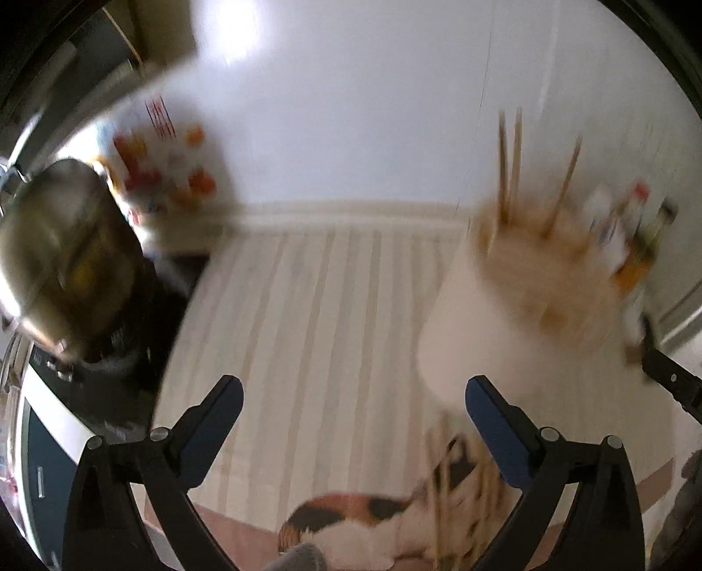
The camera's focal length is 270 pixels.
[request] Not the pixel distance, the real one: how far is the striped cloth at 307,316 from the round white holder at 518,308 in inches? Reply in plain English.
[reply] I get 11.6 in.
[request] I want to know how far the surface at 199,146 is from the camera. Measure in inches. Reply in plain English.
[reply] It's about 13.2 in away.
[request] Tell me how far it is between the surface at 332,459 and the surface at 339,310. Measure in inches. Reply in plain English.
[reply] I get 8.0 in.
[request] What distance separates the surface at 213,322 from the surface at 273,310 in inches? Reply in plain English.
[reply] I get 4.1 in.
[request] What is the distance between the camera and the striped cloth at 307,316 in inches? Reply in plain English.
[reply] Approximately 15.1 in.
